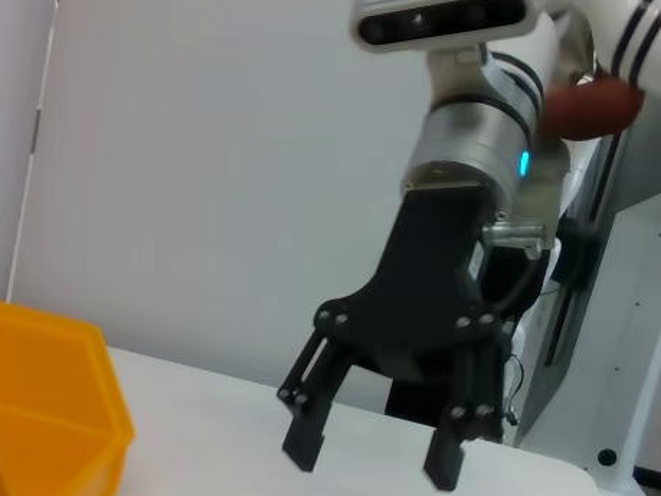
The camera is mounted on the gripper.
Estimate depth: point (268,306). 86.7 cm
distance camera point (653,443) 287.8 cm
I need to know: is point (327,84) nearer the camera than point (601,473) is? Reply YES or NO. YES
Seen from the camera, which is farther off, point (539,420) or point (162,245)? point (539,420)
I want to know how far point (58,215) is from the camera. 87.9 cm
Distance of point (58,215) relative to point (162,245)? 10.8 cm
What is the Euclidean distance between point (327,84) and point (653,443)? 244.4 cm
